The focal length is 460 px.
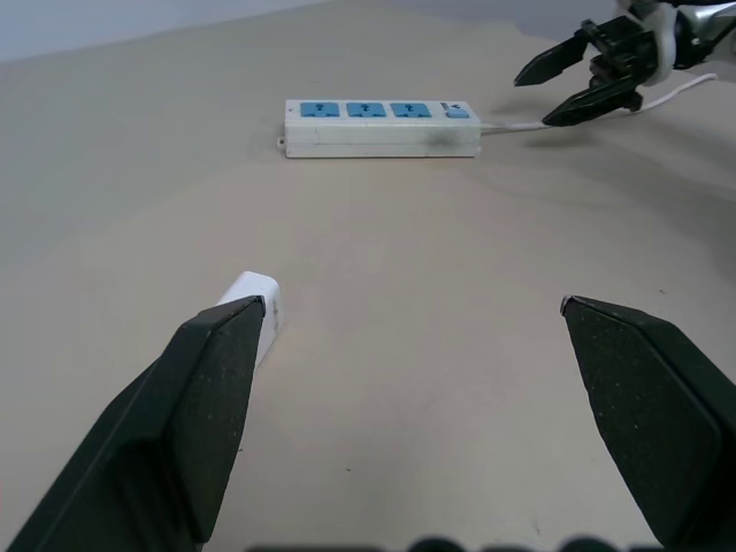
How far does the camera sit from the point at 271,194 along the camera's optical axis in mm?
336

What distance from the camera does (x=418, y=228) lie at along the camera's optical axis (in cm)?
31.7

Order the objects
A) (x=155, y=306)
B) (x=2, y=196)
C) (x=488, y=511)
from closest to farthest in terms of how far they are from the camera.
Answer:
1. (x=488, y=511)
2. (x=155, y=306)
3. (x=2, y=196)

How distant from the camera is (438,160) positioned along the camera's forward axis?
0.391 meters

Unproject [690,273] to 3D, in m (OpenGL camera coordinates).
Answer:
(0.214, 0.004, -0.299)

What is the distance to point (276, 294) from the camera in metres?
0.219

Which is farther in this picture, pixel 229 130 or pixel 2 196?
pixel 229 130

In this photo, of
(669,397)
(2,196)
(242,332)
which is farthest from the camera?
(2,196)

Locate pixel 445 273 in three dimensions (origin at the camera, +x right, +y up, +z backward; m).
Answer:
(0.048, 0.003, -0.284)

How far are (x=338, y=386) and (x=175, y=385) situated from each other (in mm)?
159

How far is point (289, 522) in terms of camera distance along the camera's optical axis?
0.561 feet

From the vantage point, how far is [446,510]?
179 mm

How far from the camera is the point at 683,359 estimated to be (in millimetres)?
67

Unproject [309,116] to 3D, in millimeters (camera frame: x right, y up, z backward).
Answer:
(-48, 133, -371)

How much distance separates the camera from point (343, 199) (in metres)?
0.337

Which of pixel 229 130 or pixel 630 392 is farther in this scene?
pixel 229 130

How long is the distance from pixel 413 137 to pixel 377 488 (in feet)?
0.931

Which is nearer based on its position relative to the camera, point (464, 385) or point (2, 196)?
point (464, 385)

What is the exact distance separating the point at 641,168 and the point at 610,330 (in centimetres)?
39.1

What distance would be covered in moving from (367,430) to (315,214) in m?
0.168

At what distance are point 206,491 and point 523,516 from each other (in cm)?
15.3

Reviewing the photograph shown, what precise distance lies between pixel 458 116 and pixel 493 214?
0.345 feet

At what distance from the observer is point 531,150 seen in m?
0.414
